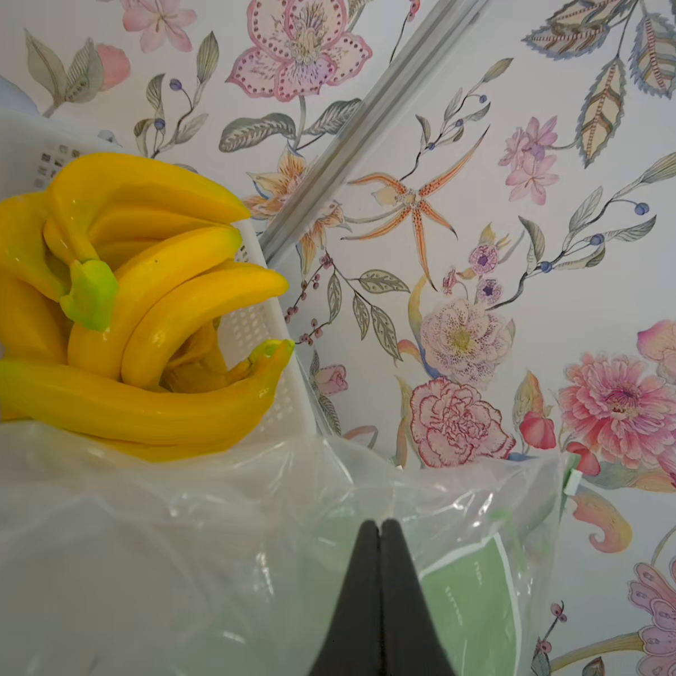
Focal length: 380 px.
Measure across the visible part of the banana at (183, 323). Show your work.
Real size ≈ 14.5 cm
Edge pixels: (120, 370), (260, 267)
Apparent size = √((260 − 120)² + (370 − 267)²) = 174 px
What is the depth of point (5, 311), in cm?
26.8
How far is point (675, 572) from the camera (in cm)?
38.1
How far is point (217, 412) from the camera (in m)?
0.307
